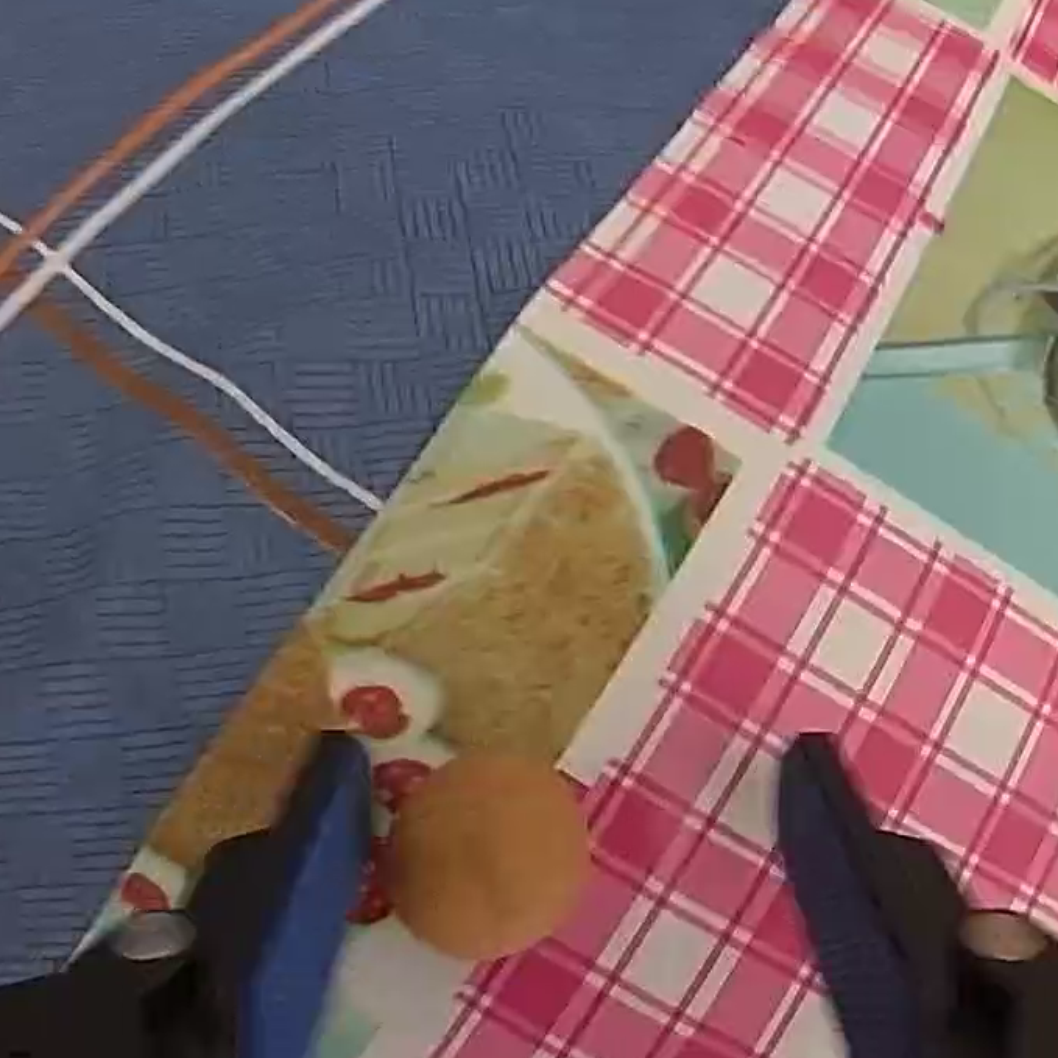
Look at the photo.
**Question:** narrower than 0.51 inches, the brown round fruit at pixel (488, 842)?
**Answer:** No

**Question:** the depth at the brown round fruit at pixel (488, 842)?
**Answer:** The brown round fruit at pixel (488, 842) sits 4.2 inches from the camera.

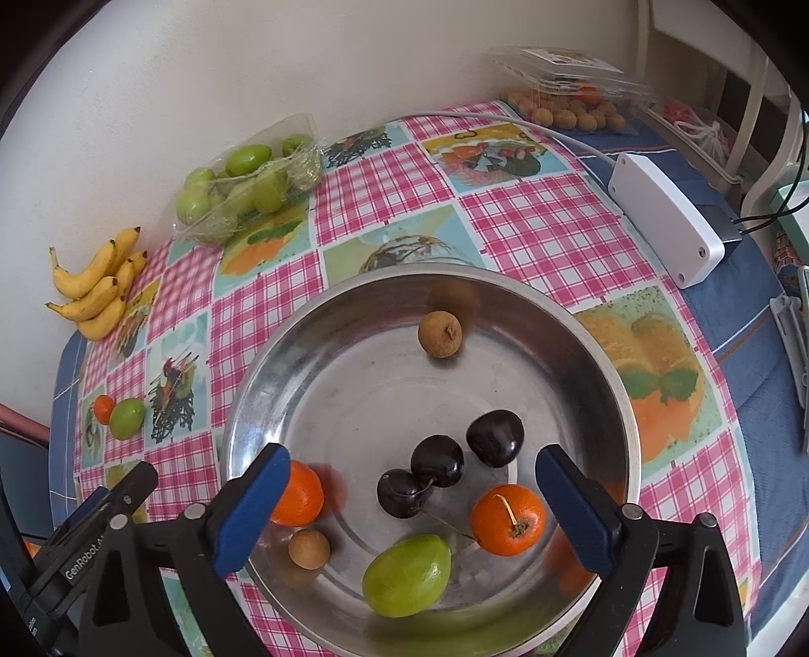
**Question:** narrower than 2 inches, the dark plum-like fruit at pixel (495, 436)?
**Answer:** Yes

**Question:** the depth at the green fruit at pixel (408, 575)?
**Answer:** The green fruit at pixel (408, 575) sits 4.7 inches from the camera.

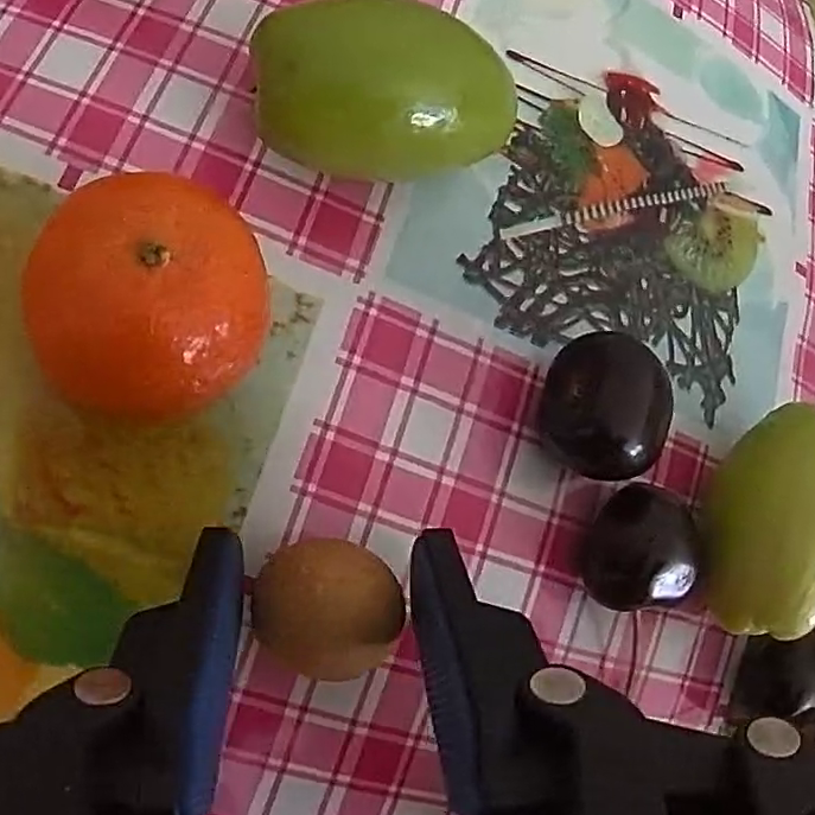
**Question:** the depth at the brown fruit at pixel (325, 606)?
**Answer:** The brown fruit at pixel (325, 606) sits 4.5 inches from the camera.

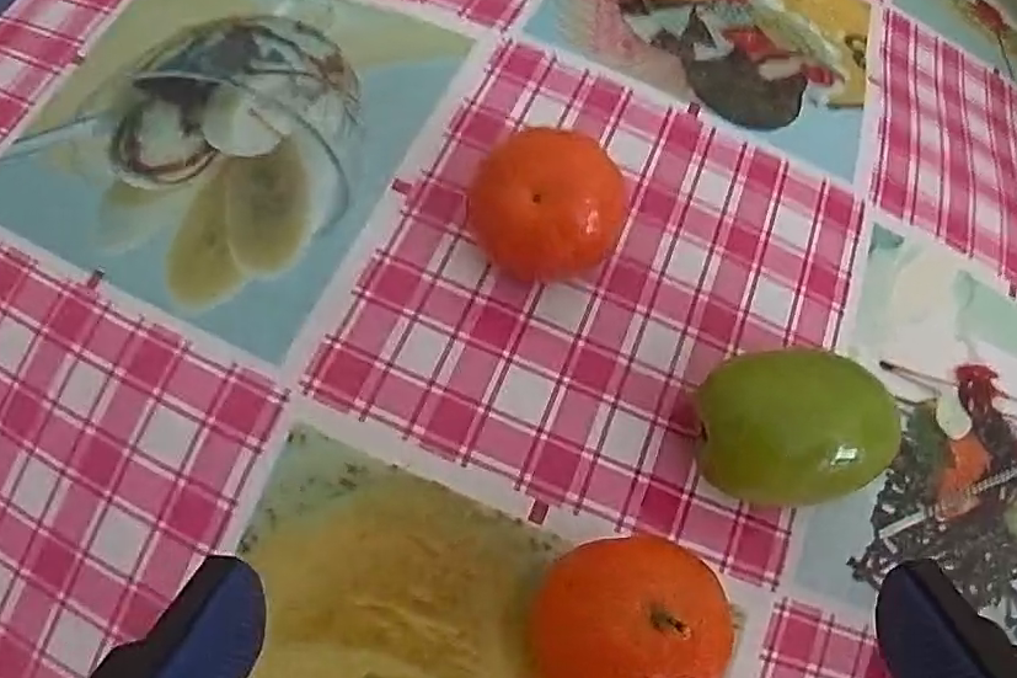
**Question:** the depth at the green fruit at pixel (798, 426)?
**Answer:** The green fruit at pixel (798, 426) sits 6.1 inches from the camera.

